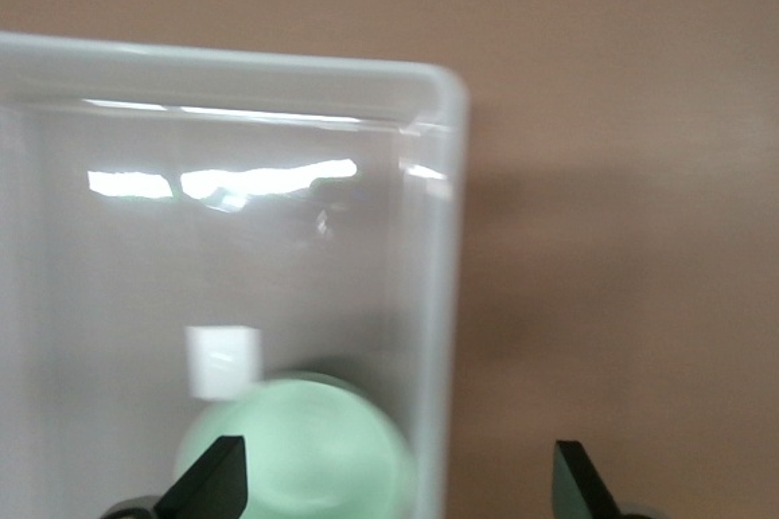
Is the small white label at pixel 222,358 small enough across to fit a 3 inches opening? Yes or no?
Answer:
yes
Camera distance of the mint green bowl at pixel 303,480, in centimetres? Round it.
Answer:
33 centimetres
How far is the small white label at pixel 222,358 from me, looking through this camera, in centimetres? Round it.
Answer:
32 centimetres
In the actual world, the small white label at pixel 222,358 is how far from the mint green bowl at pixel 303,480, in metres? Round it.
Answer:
0.09 metres
